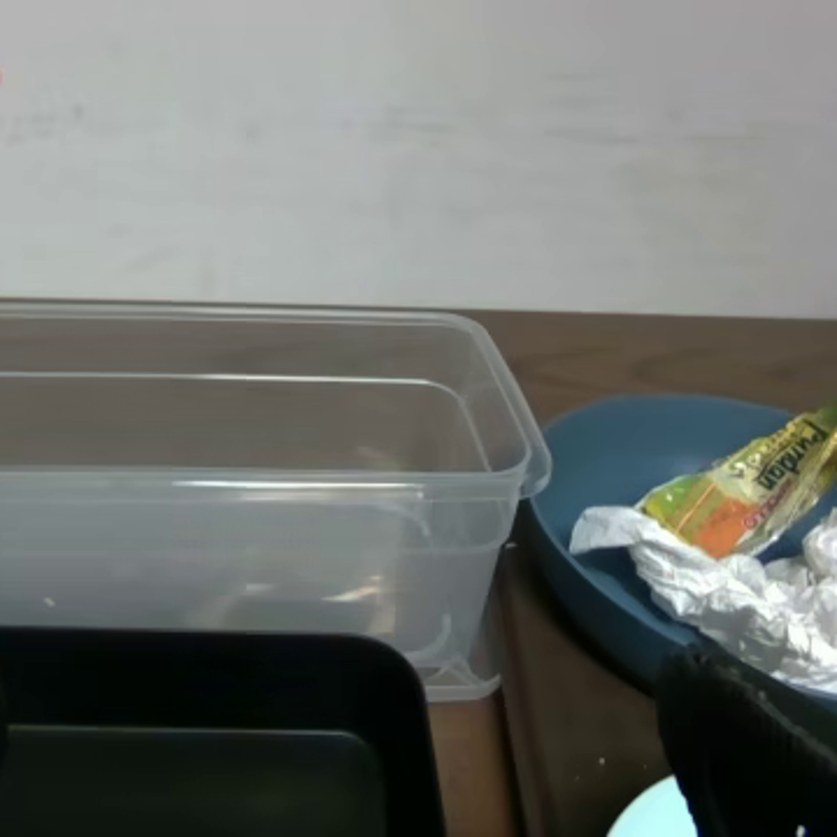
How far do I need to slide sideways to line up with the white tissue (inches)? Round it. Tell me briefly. 7 in to the right.
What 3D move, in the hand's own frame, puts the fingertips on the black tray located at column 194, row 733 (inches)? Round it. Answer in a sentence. It's 2 in to the left, 6 in down and 5 in forward.
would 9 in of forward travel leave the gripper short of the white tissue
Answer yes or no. No
